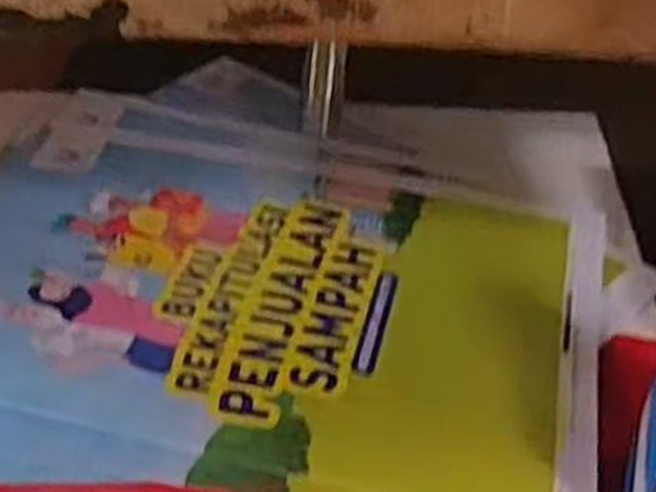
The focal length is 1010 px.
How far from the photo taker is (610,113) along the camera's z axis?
673mm

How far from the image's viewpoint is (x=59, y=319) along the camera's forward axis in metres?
0.471

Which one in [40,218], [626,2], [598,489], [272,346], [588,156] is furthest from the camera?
[588,156]

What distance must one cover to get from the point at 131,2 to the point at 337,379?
0.627 feet

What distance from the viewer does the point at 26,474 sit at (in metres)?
0.420

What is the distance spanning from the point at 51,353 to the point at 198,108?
241mm

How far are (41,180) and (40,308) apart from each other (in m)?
0.118

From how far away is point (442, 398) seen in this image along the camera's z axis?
460 millimetres

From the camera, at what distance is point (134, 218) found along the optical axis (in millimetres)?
547

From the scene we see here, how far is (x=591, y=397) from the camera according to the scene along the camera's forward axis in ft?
1.536

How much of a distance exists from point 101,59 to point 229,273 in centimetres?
29.3

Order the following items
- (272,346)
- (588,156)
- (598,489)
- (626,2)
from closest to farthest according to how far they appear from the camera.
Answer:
(626,2)
(598,489)
(272,346)
(588,156)

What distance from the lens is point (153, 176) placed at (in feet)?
1.899

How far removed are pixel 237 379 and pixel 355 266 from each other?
0.351ft

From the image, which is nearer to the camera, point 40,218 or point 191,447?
point 191,447

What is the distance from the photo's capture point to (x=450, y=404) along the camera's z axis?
1.501ft

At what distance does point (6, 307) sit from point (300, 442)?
6.28 inches

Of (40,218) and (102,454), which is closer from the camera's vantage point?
(102,454)

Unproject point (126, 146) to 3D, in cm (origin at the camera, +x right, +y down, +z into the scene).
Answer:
(-12.2, -6.0, 60.0)

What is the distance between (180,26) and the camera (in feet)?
1.235

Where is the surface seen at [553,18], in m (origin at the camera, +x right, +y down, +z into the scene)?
(0.076, -0.078, 0.363)

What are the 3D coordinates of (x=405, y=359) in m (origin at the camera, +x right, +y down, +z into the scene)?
(0.035, 0.053, 0.477)

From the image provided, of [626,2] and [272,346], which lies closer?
[626,2]
